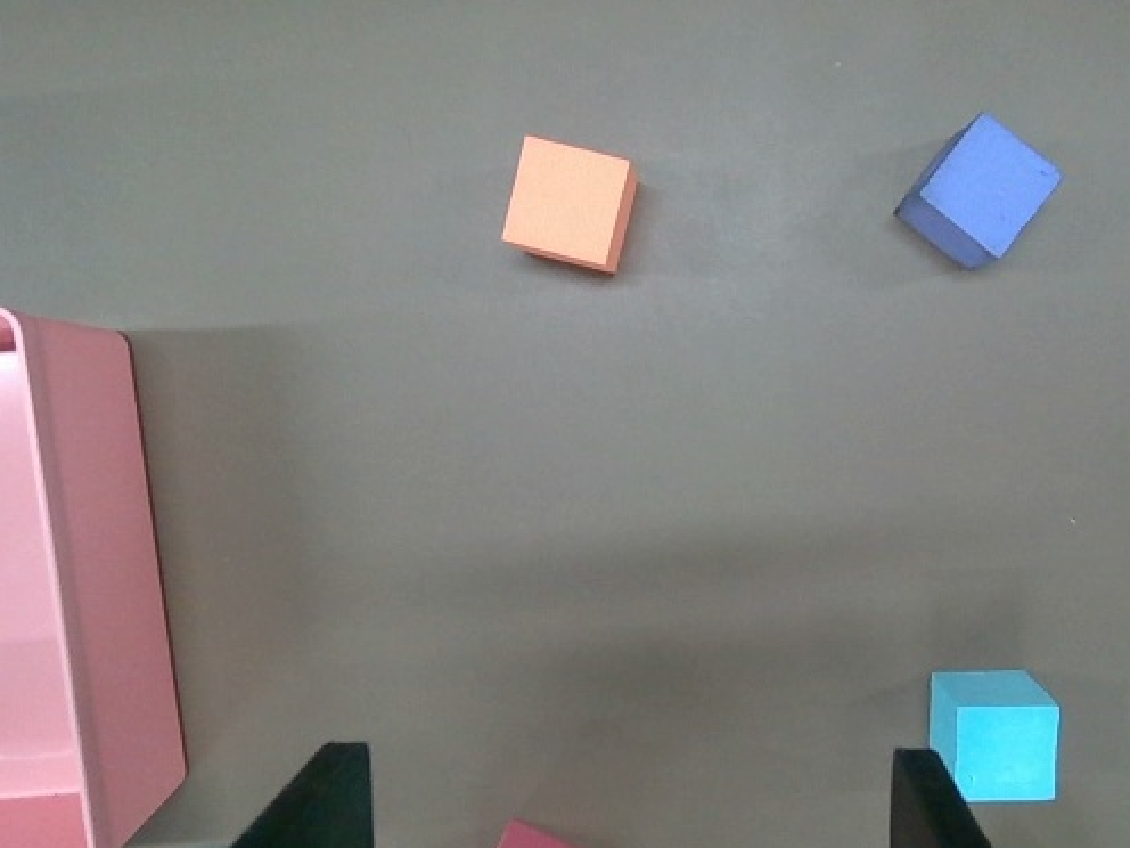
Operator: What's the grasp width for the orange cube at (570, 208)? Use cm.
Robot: about 6.4 cm
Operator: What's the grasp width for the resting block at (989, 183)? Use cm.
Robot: about 6.2 cm
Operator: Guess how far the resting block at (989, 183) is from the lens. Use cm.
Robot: about 48.8 cm
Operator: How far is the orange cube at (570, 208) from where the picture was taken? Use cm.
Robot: about 48.8 cm
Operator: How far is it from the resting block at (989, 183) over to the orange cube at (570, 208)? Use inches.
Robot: about 9.2 in
